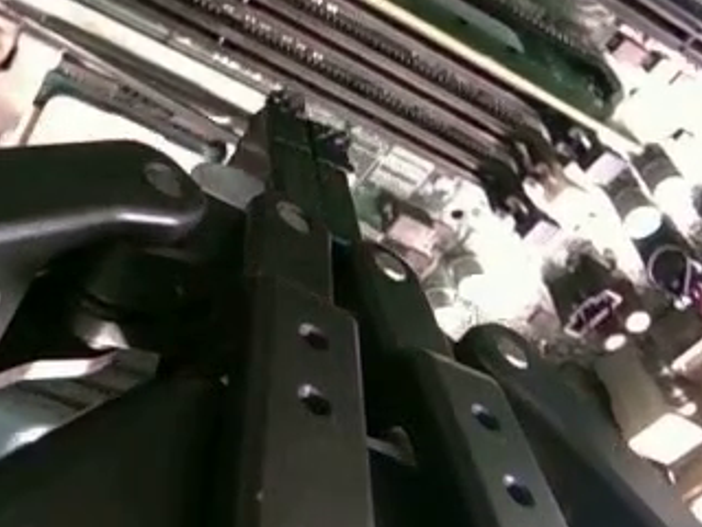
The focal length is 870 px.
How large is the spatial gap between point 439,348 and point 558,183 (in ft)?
0.295

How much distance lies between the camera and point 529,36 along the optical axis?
0.175 meters

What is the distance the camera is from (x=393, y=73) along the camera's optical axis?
182 millimetres

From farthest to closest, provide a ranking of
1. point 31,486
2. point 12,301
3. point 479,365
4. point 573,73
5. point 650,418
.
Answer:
1. point 650,418
2. point 573,73
3. point 479,365
4. point 12,301
5. point 31,486

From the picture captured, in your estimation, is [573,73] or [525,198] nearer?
[573,73]

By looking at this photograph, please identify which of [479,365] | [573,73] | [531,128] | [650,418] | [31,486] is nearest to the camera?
[31,486]

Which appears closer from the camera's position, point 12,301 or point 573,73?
point 12,301

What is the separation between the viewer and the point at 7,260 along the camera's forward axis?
0.087 meters

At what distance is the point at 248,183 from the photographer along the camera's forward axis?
0.132 meters

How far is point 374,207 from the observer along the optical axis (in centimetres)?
21.0

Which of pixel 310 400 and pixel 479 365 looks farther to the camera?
pixel 479 365

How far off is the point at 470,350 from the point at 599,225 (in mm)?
113

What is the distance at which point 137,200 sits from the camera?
102 mm

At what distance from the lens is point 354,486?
2.97 inches

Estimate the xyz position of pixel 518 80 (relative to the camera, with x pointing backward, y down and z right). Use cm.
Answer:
(-15.4, -3.2, 2.8)

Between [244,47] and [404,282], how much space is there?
0.250 feet

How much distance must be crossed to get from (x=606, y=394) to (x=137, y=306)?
0.553 ft

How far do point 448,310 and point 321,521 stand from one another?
158 mm

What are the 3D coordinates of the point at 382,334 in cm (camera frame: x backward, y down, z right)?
(-10.8, 0.9, 0.4)

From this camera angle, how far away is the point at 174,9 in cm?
16.8

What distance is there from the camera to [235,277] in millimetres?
105

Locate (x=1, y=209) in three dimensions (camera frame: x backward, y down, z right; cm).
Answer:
(-8.8, -0.6, -3.7)

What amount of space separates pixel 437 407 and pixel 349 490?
0.021m
